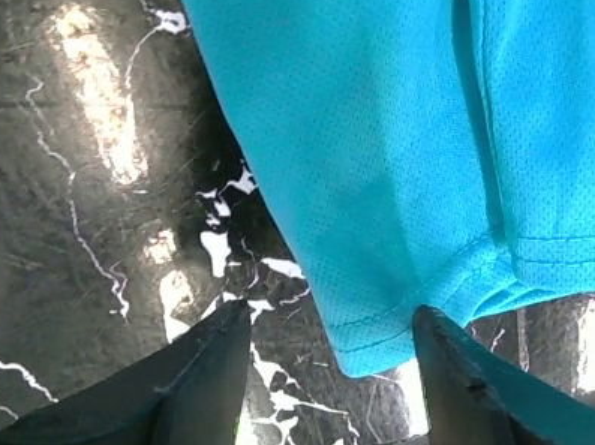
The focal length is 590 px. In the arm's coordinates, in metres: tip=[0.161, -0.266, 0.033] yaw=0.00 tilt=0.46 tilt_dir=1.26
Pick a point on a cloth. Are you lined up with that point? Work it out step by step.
Cloth: at (505, 96)
Spot straight below the gripper: (328, 310)
Gap right in the picture ≈ 0.039 m
Gap up in the picture ≈ 0.056 m
Picture right, in the arm's axes = (cos(yaw), sin(yaw)) = (cos(0.00), sin(0.00)) = (1.000, 0.000)
Picture up, in the arm's axes = (-sin(yaw), cos(yaw)) = (0.000, 1.000)
Move = gap right × picture right + gap up × picture up = 0.039 × (1.000, 0.000) + 0.056 × (0.000, 1.000) = (0.039, 0.056) m
Goal = tip + move = (0.161, -0.266) + (0.039, 0.056) = (0.200, -0.210) m
Distance to move = √(0.039² + 0.056²) = 0.068 m
Lined up (within 0.02 m)? 0.068 ≥ 0.02, so no
